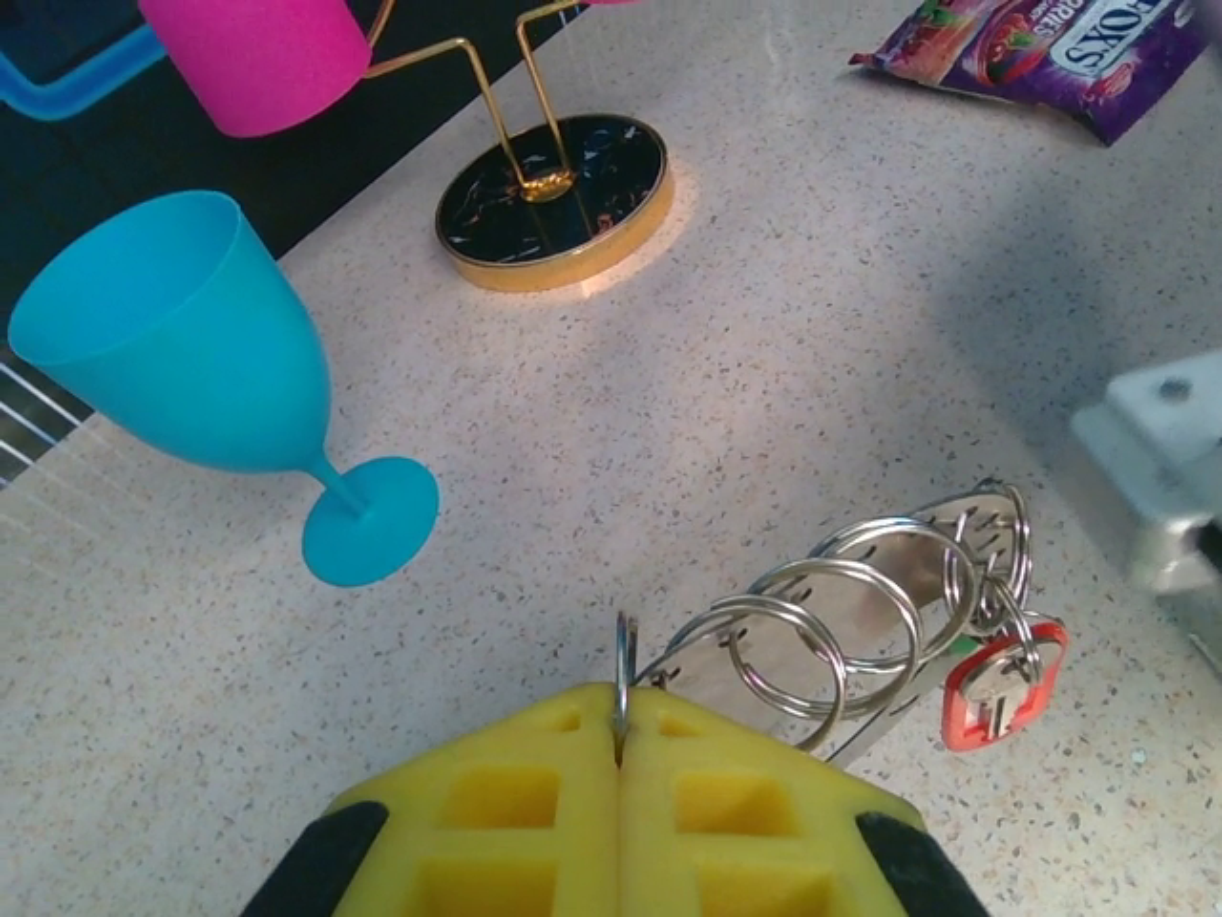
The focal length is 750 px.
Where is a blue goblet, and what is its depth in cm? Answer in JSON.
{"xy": [167, 319], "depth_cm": 22.3}
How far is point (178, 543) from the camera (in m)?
0.403
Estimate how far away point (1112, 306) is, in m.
0.332
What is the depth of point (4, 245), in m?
0.429
